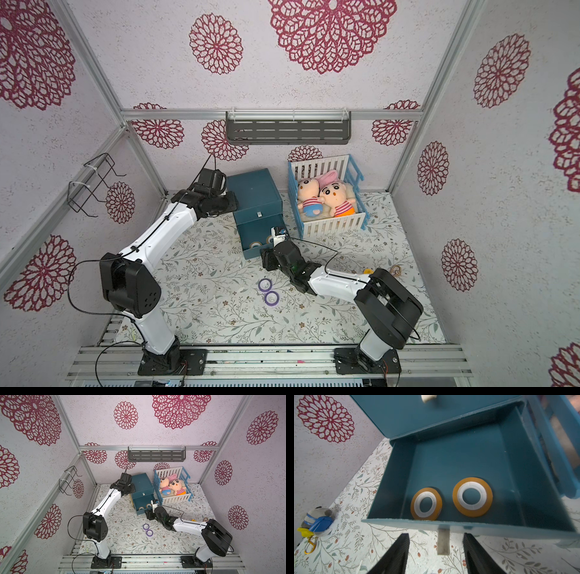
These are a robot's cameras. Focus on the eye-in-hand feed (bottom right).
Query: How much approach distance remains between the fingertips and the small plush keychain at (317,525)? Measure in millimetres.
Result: 162 millimetres
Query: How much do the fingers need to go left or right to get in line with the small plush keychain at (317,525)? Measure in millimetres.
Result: 379 millimetres to the left
